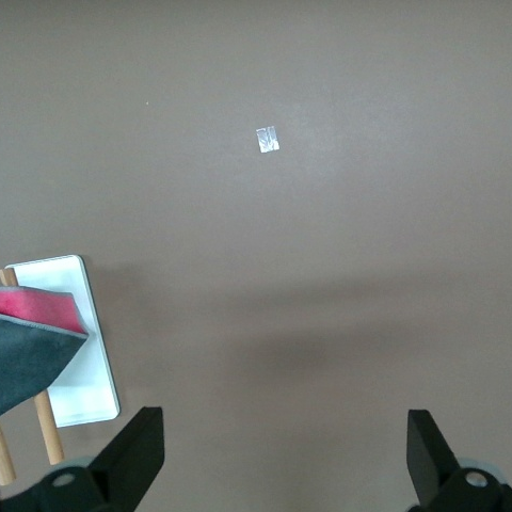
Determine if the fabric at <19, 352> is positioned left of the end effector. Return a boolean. True
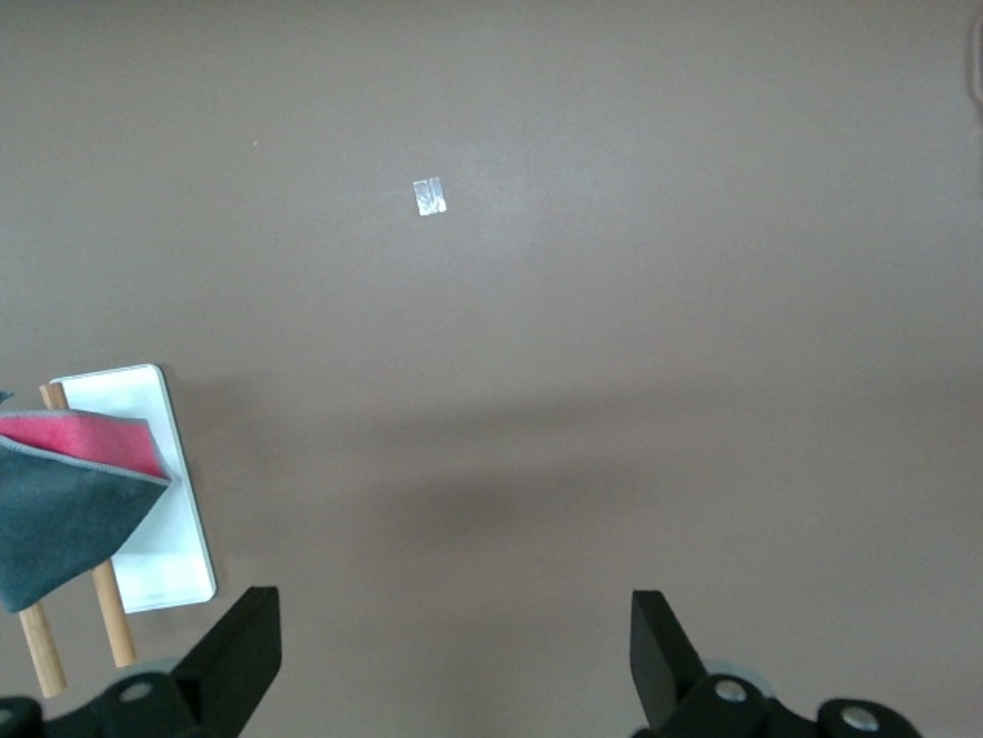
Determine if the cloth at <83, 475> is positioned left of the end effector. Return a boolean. True
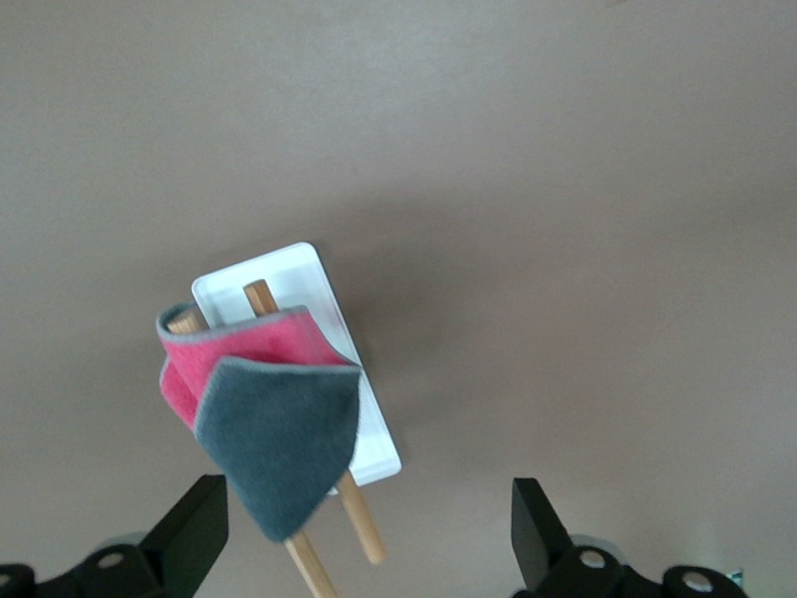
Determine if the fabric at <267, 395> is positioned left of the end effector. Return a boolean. True
